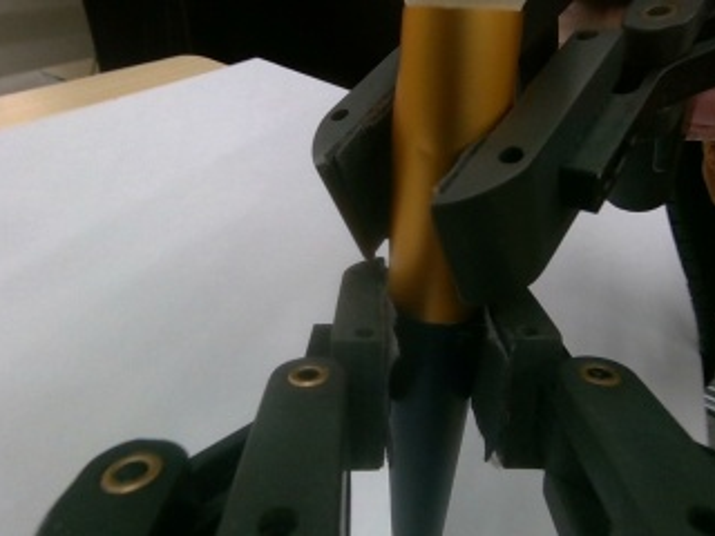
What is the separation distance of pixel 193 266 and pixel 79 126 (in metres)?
0.20

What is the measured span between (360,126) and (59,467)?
18.6 cm

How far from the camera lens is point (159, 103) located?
0.44 metres

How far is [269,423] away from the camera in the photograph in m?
0.06

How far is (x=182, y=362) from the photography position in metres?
0.23

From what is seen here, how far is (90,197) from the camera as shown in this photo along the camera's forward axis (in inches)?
12.47

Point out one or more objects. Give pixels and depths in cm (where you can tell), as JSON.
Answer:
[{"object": "black handle", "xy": [432, 391], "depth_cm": 8.8}, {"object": "ferrule", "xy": [454, 146]}]

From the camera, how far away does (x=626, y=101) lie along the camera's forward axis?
0.07 m

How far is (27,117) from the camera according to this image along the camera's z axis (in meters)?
0.42

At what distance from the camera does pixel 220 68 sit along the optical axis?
58.4 centimetres

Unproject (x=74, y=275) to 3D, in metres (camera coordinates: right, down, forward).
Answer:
(-0.150, 0.004, 0.262)

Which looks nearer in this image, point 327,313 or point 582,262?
point 327,313

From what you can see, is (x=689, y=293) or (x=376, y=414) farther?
(x=689, y=293)

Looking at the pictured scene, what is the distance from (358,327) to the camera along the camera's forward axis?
77 mm

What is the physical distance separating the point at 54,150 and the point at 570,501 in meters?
0.40

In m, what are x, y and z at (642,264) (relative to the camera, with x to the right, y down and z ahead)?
(0.212, -0.002, 0.349)

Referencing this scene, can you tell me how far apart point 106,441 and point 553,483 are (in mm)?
183

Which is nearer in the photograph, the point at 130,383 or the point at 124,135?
the point at 130,383
